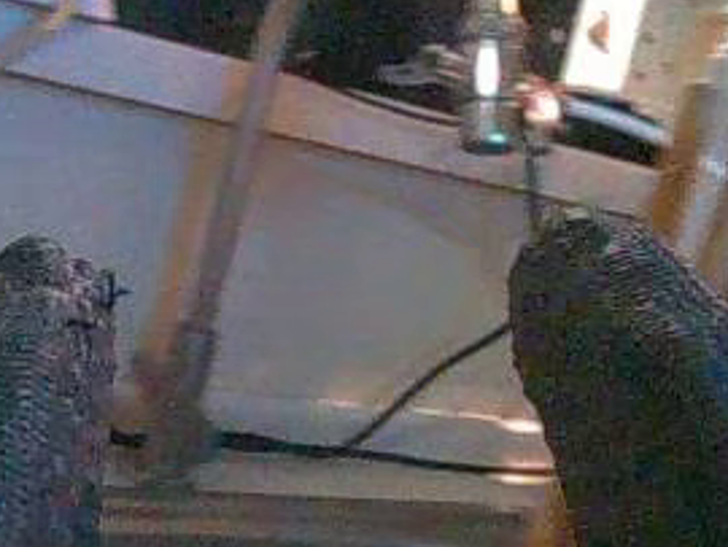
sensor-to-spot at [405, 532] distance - 645 mm
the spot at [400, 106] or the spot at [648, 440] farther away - The spot at [400, 106]
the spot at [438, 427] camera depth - 768 mm
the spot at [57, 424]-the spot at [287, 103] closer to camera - The spot at [57, 424]
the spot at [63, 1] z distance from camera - 506 mm
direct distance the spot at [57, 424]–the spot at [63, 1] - 471 mm
